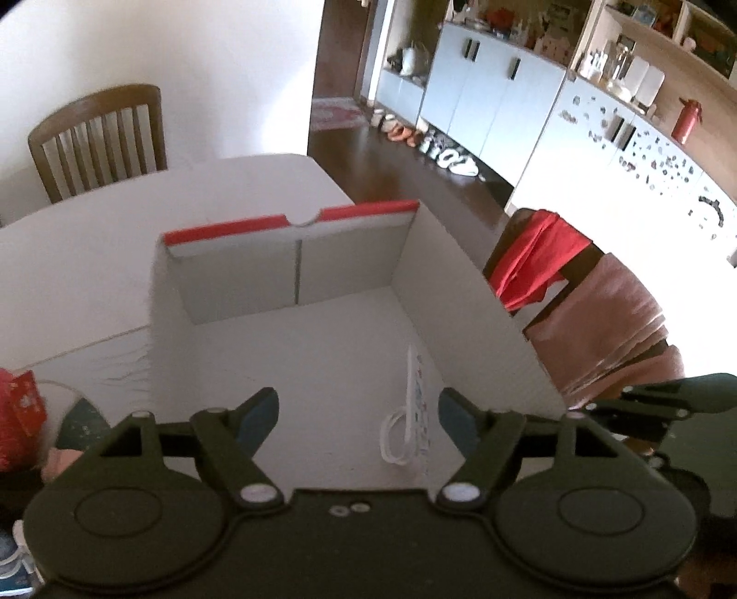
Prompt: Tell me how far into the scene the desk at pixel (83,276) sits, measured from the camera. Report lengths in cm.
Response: 27.3

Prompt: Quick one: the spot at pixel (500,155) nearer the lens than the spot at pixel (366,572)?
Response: Nope

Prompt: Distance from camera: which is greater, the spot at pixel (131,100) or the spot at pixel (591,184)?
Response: spot at pixel (591,184)

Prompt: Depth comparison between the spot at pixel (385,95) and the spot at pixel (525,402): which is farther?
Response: spot at pixel (385,95)

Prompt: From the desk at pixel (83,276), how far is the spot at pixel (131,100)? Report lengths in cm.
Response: 71.6

